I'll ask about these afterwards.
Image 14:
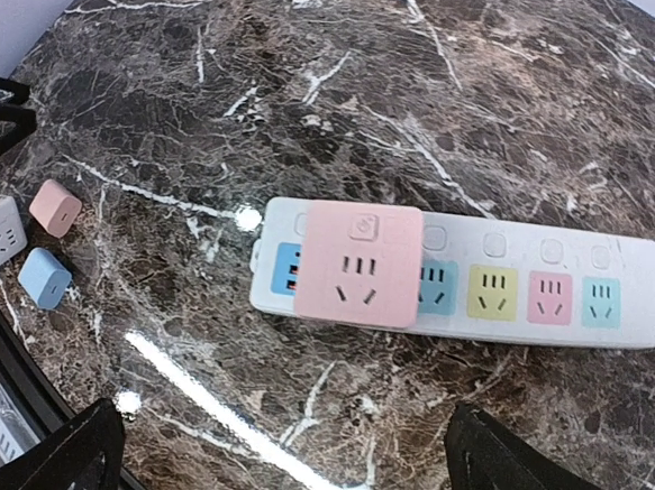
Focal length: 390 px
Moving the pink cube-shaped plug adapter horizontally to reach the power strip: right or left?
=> right
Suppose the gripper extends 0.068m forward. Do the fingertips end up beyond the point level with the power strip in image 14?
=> no
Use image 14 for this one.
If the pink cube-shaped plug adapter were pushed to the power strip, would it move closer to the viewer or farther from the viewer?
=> closer
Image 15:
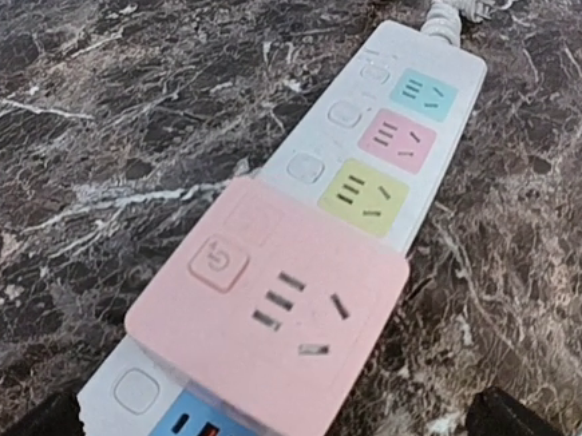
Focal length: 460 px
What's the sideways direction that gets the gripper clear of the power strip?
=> left
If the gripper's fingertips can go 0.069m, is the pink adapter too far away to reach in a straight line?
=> no
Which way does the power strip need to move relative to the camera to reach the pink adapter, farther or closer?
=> closer
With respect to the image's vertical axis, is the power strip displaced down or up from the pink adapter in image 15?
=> up
